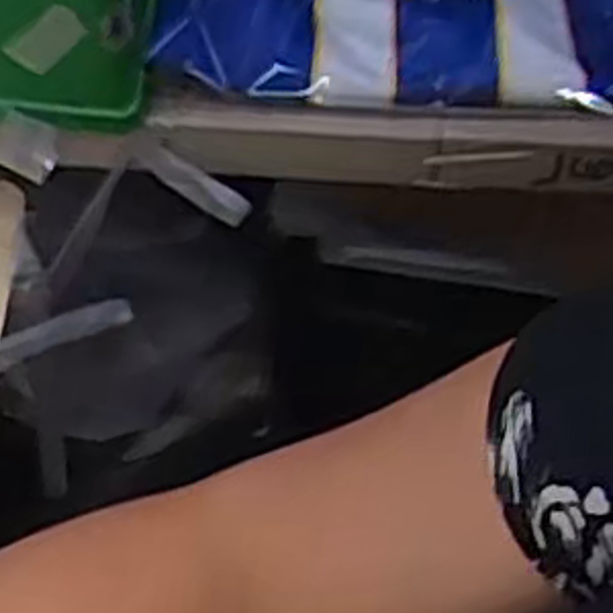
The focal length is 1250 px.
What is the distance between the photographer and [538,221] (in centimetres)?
77.8

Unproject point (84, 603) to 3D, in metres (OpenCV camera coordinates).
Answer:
(-0.065, 0.088, 0.361)

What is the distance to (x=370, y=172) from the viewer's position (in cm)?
58.1

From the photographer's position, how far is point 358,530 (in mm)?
338

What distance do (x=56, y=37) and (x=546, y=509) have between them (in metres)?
0.306

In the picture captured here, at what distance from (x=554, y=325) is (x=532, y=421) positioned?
0.096ft

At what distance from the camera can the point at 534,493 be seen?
11.52 inches

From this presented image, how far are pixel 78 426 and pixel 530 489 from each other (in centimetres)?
71.1

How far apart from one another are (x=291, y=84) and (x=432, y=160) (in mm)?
74

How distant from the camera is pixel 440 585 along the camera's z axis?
32.4 cm

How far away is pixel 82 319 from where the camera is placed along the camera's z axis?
561 millimetres

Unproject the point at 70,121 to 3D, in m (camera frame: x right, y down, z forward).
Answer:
(-0.104, -0.081, 0.545)

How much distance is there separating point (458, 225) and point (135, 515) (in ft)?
1.543

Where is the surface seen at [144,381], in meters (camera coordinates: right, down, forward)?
(-0.127, 0.058, 0.968)

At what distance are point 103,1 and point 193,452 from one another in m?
0.572

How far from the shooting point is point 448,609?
32.7cm

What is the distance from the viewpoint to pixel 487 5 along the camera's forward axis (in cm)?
57.4

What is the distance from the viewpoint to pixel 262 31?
21.43 inches
